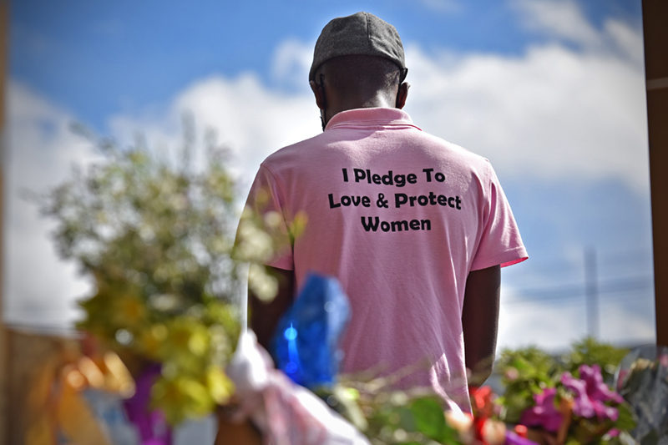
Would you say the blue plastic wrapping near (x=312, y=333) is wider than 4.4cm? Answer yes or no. Yes
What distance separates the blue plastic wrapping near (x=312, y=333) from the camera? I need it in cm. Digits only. 126.8
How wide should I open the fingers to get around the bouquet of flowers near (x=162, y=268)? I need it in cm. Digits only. 26.5
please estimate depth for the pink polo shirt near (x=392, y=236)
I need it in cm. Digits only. 167.1
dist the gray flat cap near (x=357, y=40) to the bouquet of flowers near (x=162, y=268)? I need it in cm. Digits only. 82.0
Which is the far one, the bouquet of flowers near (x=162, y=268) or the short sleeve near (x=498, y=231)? short sleeve
